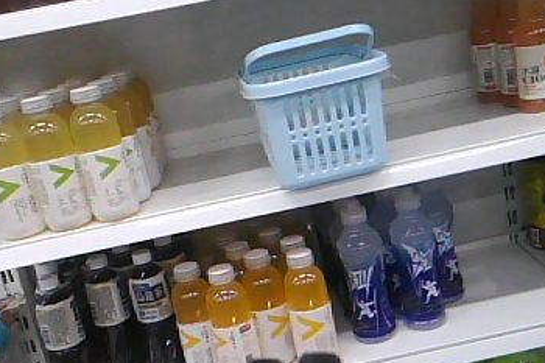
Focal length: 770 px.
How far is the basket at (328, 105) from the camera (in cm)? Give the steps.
Actual size ≈ 16.7 cm
Opposite edges: (259, 123), (381, 92)
Apparent size = √((381 − 259)² + (123 − 92)²) = 126 px
Distance from the camera = focal length × actual size / apparent size = 770 × 16.7 / 126 = 102.1 cm
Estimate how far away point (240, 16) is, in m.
1.344
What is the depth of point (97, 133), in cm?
103.9
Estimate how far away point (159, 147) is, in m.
1.311
